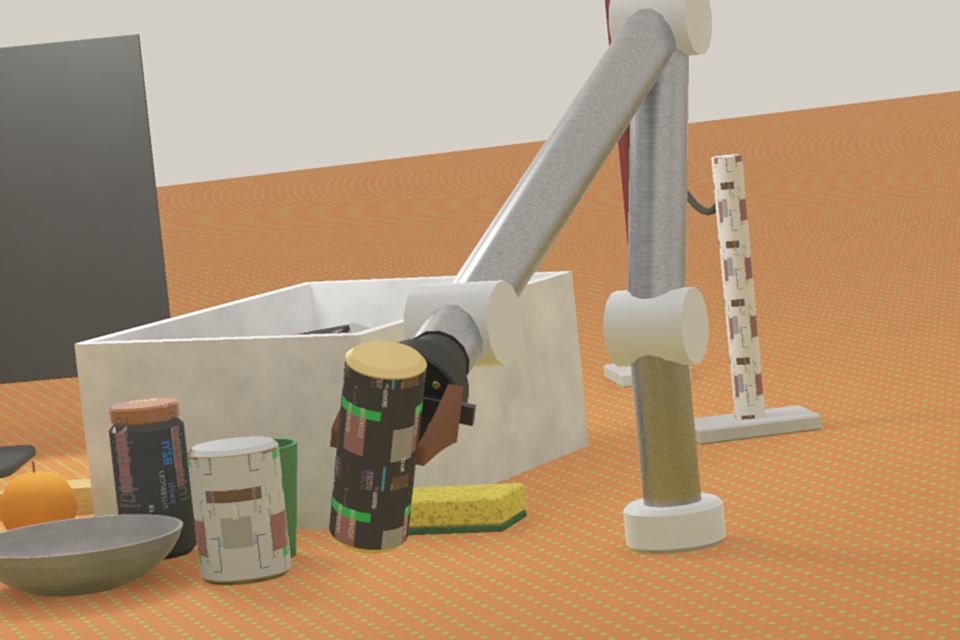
> What's the depth of the can located at (239, 510) in this frame (feet)? A rough figure will do. Just the number.
9
> Give me the range from the camera to the jar located at (153, 464). [feet] A rough figure will do. Just the number.
9
> Please give distance of the sponge located at (466, 508) from the bowl located at (85, 567). [feet] A rough figure will do. Just the number.
1
